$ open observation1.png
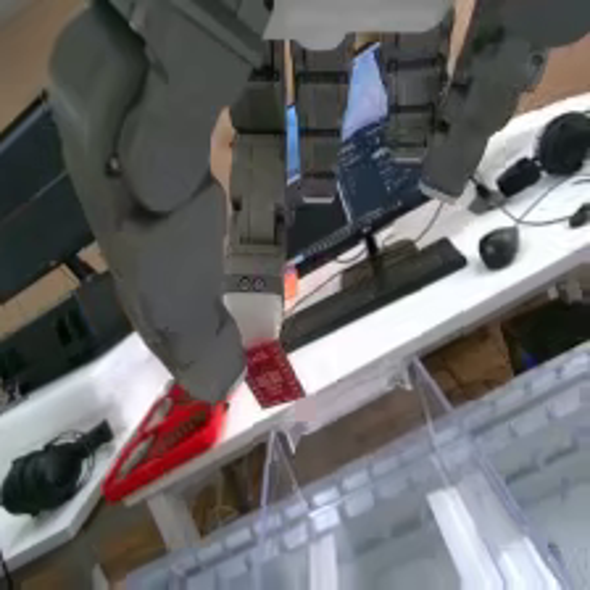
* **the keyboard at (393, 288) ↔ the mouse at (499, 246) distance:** 197 millimetres
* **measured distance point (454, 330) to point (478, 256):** 202 millimetres
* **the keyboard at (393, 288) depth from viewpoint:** 726 millimetres
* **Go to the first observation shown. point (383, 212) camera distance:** 901 millimetres
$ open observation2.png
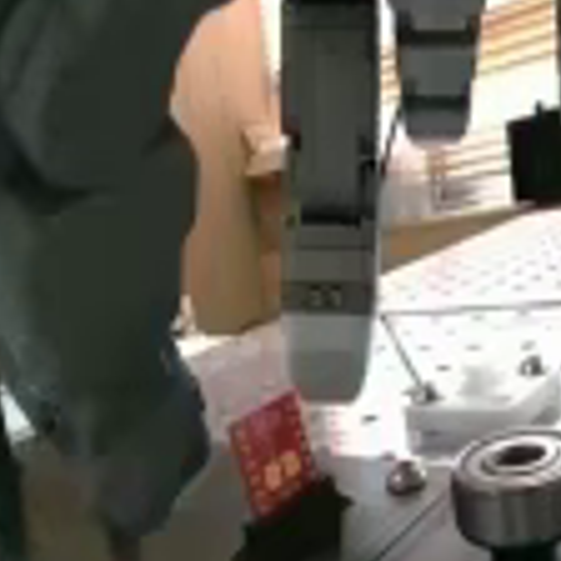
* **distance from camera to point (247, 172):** 3577 millimetres
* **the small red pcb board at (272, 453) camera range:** 150 millimetres
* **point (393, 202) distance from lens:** 3093 millimetres
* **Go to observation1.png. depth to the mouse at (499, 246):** 611 millimetres
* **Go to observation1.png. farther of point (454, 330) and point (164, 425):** point (164, 425)
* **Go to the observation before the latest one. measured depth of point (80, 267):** 1132 millimetres
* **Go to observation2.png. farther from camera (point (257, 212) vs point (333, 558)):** point (257, 212)
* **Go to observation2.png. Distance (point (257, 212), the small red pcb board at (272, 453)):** 3516 millimetres
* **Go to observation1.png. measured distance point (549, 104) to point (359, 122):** 2182 millimetres
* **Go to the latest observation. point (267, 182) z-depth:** 3617 millimetres
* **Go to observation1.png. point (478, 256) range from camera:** 700 millimetres
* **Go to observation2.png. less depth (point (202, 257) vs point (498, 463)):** point (498, 463)
